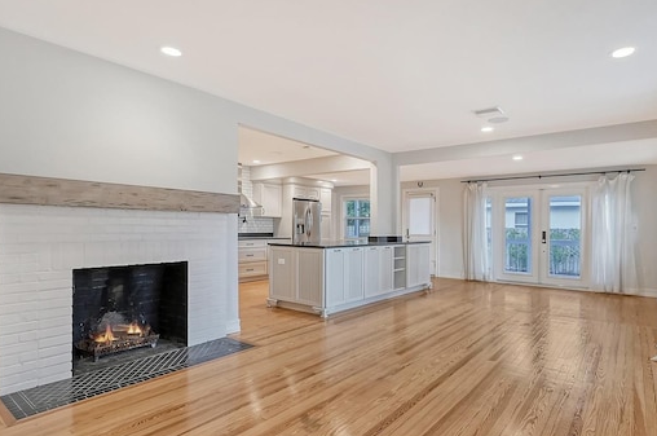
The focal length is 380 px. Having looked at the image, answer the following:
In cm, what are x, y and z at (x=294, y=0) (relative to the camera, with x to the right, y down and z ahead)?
(-20, -132, 234)

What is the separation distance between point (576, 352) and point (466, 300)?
2620 millimetres

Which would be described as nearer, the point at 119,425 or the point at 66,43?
the point at 119,425

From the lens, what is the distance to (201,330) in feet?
12.5

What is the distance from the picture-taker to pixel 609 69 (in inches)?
127

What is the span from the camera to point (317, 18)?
2542 mm

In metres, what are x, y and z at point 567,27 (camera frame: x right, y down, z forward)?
(1.64, -1.30, 2.59)

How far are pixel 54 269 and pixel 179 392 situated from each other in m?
1.32

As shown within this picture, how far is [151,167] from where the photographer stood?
3540 millimetres

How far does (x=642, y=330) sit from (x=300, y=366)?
4149 mm

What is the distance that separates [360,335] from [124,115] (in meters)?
3.15

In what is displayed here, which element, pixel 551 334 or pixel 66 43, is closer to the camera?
pixel 66 43

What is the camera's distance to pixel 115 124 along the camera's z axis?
330 cm

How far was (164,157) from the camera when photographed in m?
3.63

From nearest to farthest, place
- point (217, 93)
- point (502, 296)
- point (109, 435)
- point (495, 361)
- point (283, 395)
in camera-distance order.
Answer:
1. point (109, 435)
2. point (283, 395)
3. point (495, 361)
4. point (217, 93)
5. point (502, 296)

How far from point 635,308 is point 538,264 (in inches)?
88.6

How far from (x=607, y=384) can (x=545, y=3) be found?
9.04 feet

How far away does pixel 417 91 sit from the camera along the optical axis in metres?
3.85

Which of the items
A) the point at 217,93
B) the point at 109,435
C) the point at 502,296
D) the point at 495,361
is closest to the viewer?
the point at 109,435

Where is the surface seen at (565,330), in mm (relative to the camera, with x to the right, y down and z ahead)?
(2805, 1330, 4356)

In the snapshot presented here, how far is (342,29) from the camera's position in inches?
105

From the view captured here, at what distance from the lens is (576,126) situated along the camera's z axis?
16.3 feet
